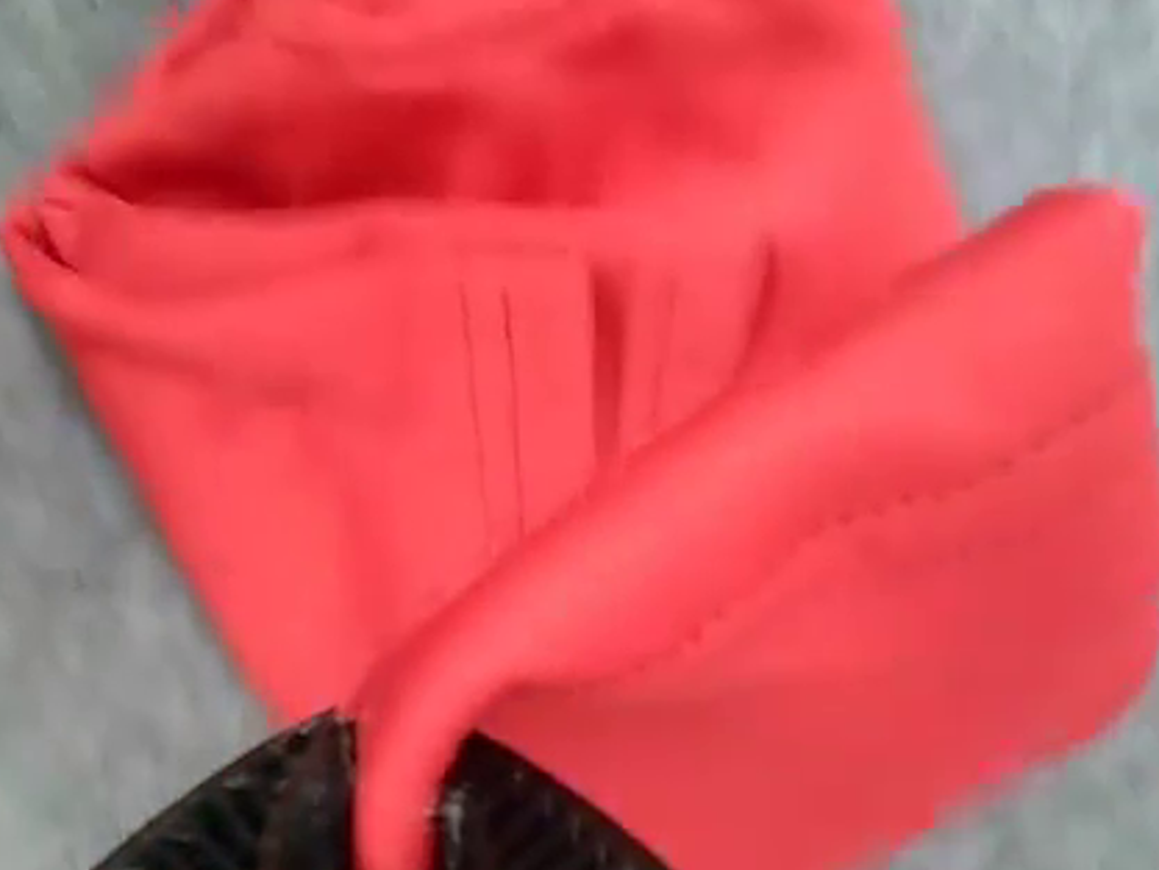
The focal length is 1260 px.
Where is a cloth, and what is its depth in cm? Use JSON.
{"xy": [560, 371], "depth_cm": 18.2}
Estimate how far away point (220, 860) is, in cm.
11.1
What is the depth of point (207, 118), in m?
0.169
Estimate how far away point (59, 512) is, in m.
0.208
